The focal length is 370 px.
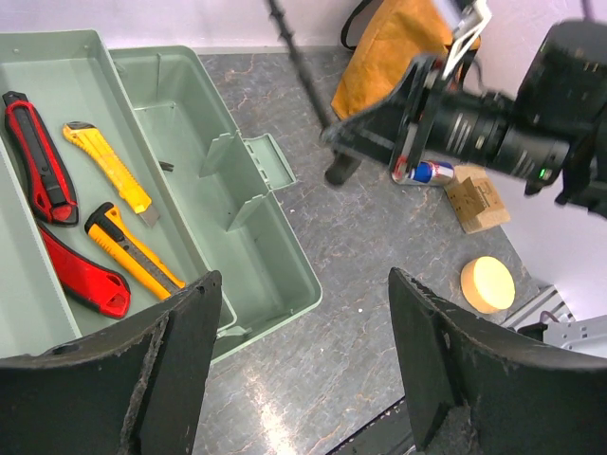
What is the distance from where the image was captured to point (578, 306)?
827mm

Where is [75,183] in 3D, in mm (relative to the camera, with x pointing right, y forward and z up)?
(-244, 384, 47)

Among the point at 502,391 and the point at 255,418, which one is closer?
the point at 502,391

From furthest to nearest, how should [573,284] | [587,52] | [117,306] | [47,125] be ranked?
[573,284]
[47,125]
[117,306]
[587,52]

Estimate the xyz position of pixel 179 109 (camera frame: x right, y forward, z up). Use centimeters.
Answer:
(-21.6, 61.6, 19.9)

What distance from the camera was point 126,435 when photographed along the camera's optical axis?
0.072 metres

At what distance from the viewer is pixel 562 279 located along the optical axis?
83.4 centimetres

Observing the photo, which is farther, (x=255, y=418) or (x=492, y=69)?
(x=492, y=69)

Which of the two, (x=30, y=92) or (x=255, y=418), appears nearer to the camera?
(x=30, y=92)

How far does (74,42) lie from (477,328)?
0.510 meters

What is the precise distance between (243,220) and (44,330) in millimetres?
313

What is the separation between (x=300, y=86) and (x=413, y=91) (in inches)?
20.67

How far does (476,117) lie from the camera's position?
29.2cm

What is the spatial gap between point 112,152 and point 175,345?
1.224ft

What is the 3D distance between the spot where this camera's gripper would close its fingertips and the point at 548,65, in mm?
221

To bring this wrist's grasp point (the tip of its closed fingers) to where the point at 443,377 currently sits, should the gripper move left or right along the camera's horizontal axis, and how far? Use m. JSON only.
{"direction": "right", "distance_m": 0.034}

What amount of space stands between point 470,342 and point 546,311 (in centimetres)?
89.4

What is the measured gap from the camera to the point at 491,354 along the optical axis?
0.216ft

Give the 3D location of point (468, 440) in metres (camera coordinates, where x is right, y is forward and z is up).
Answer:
(0.033, 0.076, -0.044)

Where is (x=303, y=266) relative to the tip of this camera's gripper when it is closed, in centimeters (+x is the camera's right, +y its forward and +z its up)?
(-0.5, 34.1, -3.1)

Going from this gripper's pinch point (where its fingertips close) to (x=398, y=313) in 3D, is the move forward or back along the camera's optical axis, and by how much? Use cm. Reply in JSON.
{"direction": "back", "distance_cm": 1.9}

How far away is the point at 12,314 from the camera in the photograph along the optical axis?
268 mm

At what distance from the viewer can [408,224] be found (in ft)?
2.439

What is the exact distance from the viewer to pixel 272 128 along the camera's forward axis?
69.8cm

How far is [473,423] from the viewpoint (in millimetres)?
72

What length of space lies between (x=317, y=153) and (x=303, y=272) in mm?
306

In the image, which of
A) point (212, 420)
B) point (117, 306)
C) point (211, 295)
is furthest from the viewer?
point (212, 420)
